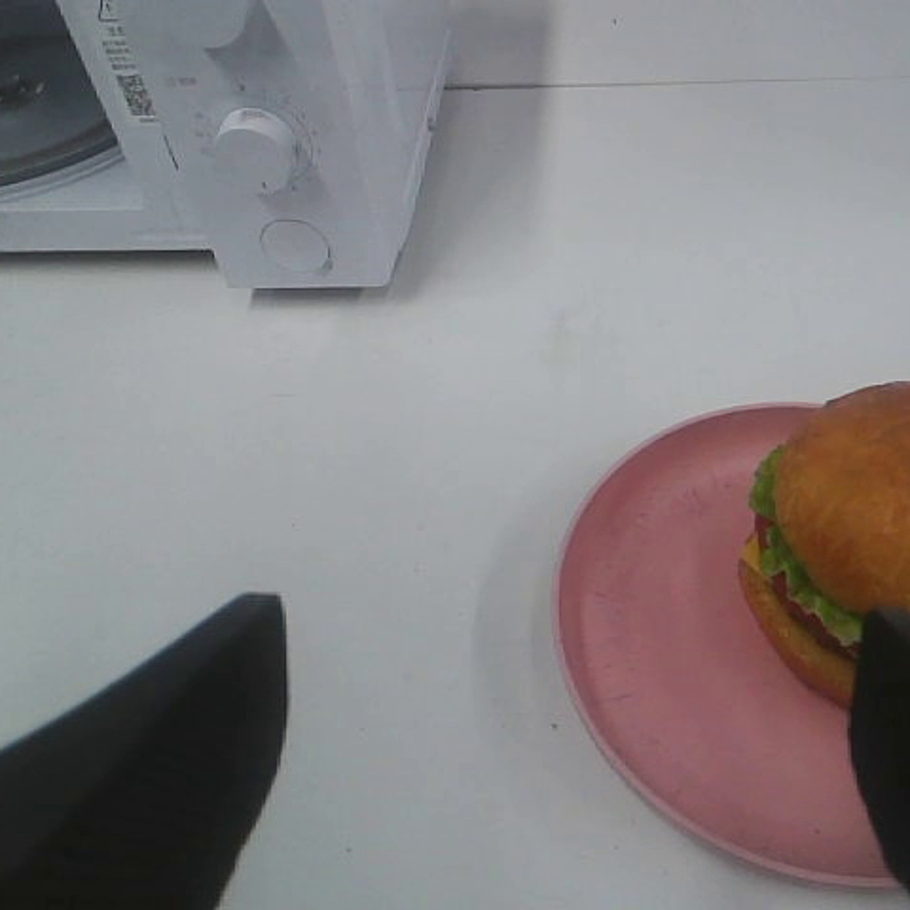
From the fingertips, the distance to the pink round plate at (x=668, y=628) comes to 0.27 m.
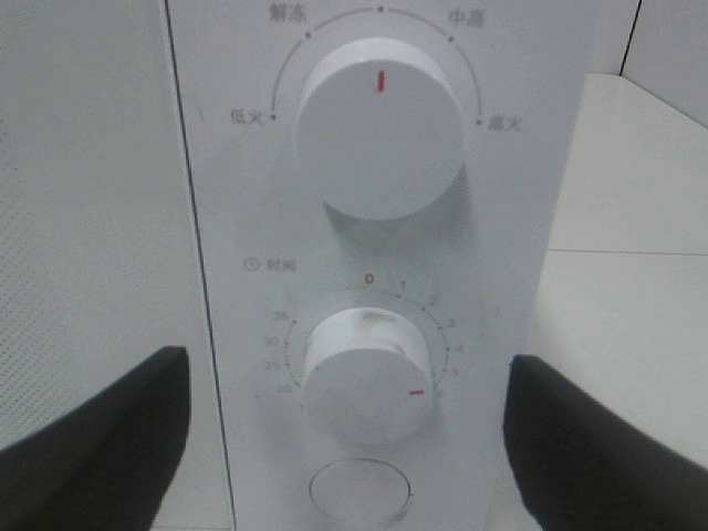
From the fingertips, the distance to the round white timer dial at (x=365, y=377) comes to 0.03 m.
